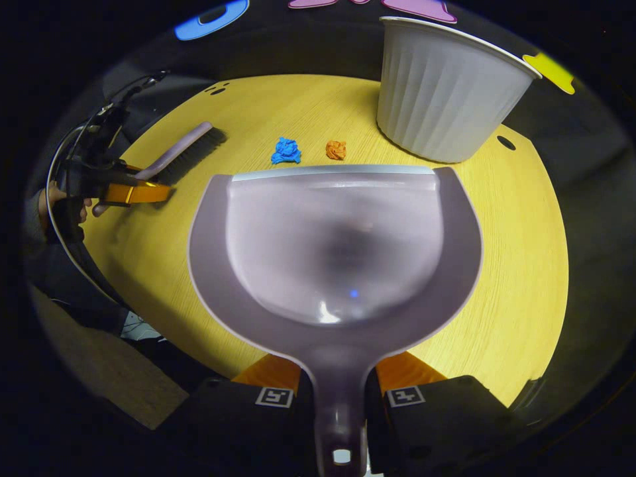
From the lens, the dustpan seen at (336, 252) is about 0.167 metres away.
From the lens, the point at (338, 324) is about 0.144 metres away.
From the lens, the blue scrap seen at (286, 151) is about 0.274 metres away.
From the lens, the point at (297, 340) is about 0.122 metres away.
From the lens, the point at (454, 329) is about 0.180 metres away.
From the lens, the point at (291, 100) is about 0.373 metres away.
